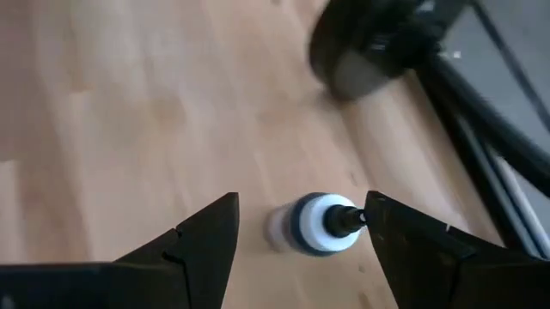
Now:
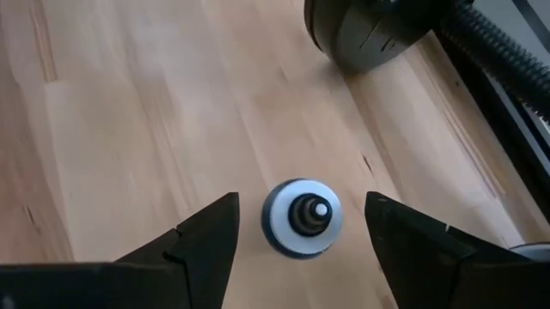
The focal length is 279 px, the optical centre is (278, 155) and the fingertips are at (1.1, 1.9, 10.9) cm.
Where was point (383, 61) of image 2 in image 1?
[370, 91]
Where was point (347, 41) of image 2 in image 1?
[342, 72]
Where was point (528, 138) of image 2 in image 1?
[487, 171]
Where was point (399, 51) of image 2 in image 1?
[383, 83]
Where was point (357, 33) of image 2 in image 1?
[352, 66]
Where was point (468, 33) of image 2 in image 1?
[438, 76]
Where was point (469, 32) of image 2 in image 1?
[439, 76]
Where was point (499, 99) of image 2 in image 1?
[465, 135]
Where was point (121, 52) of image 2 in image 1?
[140, 69]
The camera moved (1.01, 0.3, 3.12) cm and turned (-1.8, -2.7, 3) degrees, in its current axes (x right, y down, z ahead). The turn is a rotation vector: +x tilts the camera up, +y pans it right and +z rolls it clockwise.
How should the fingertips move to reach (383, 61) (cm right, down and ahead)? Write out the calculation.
Same point in image 1: (370, 91)
Lens distortion: small, but there's too little parallax to triangulate reliably
Depth ≈ 21.9 cm
Right of the camera = (x - centre x) · depth / focal length = (383 - 278) · 21.9 / 279 = 8.2 cm
Down from the camera = (y - centre y) · depth / focal length = (61 - 155) · 21.9 / 279 = -7.4 cm
From the fingertips = (right, down, depth) - fingertips = (8.2, -7.4, 21.9) - (1.1, 1.9, 10.9) = (7.1, -9.3, 11.0) cm
If I closed now, would that point be between the fingertips? no
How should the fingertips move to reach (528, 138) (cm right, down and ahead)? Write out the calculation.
Same point in image 1: (487, 171)
Lens distortion: small
Without the rotation = (487, 171) rotated by (1.8, 2.7, -3) degrees = (508, 151)
Shift in x = 508 - 528 = -20 px
Pixels from centre = 508 - 278 = 230 px
Depth = (focal length · move right - pixels from centre · move ahead) / shift = (279 · 1.01 - 230 · 3.12) / (-20) = (281.79 - 717.6) / (-20) = -435.81 / (-20) = 21.8 cm
Right of the camera ≈ 19.7 cm
Down from the camera ≈ -1.3 cm
From the fingertips = (right, down, depth) - fingertips = (19.7, -1.3, 21.8) - (1.1, 1.9, 10.9) = (18.6, -3.2, 10.9) cm
If I closed now, would that point be between the fingertips? no
